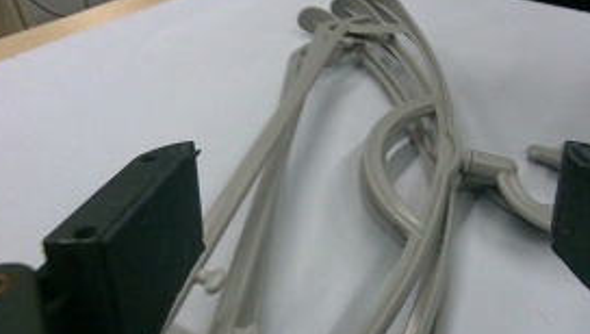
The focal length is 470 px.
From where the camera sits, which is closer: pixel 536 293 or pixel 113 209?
pixel 113 209

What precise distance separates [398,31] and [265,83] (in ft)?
0.38

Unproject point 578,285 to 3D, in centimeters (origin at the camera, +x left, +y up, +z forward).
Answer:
(-13.8, -5.8, 22.0)

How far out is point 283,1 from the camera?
503 mm

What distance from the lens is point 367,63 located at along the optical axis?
1.239ft

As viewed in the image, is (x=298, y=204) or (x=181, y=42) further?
(x=181, y=42)

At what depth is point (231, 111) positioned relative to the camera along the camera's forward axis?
1.124 feet

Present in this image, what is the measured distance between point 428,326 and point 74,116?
275 mm

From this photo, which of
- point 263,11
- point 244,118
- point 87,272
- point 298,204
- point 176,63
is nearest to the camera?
point 87,272

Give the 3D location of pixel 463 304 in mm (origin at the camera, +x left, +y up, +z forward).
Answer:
(-78, -64, 217)

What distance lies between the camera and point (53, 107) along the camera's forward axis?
35.3cm

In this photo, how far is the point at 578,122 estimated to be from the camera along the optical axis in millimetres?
318

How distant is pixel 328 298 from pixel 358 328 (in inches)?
0.85

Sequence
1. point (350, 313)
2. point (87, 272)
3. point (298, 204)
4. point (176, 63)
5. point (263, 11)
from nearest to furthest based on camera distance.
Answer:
point (87, 272) → point (350, 313) → point (298, 204) → point (176, 63) → point (263, 11)

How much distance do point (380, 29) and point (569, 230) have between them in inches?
12.26

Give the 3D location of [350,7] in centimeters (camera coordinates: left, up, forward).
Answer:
(-4.9, 14.3, 41.0)

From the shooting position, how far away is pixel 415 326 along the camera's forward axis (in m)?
0.20

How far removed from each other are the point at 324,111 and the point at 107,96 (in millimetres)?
163

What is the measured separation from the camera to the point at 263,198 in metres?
0.27

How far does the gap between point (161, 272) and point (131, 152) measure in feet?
0.79

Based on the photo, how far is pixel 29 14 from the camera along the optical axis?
60.89 inches

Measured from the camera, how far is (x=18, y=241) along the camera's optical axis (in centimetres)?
25.8
